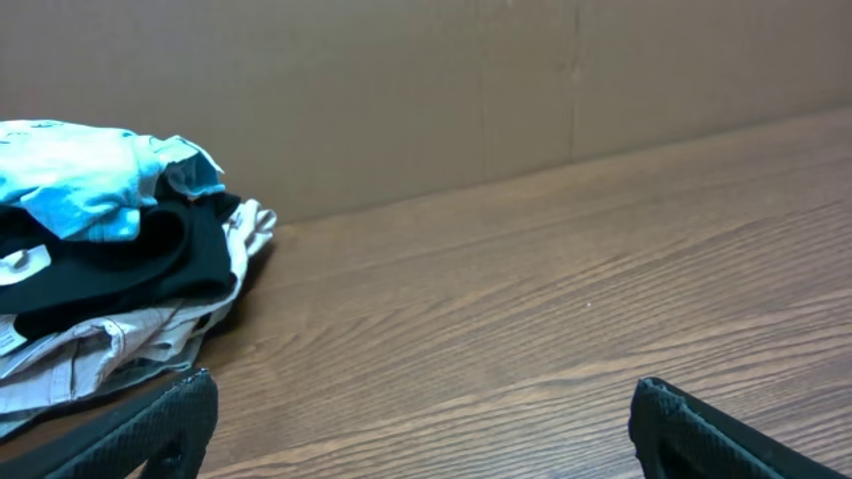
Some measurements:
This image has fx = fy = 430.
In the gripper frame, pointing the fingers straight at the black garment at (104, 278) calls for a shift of 21.8 cm to the left and 7.8 cm down.
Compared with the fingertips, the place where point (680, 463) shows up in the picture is lower.
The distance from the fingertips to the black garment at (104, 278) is 29.1 cm.
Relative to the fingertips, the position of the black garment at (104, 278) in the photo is higher.
